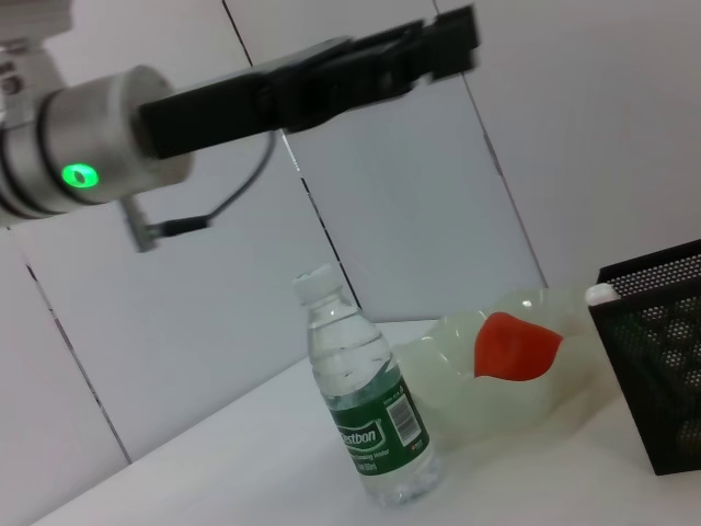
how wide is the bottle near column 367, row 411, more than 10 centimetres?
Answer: Nope
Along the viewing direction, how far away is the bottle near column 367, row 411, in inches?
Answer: Roughly 17.8 inches from the viewpoint.
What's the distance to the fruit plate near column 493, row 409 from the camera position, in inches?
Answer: It's about 19.2 inches away.
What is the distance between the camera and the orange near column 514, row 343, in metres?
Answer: Somewhere near 0.527 metres.
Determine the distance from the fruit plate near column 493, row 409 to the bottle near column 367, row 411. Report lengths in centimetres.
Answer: Just about 9.9 centimetres.
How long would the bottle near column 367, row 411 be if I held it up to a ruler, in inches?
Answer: 6.7 inches, roughly.
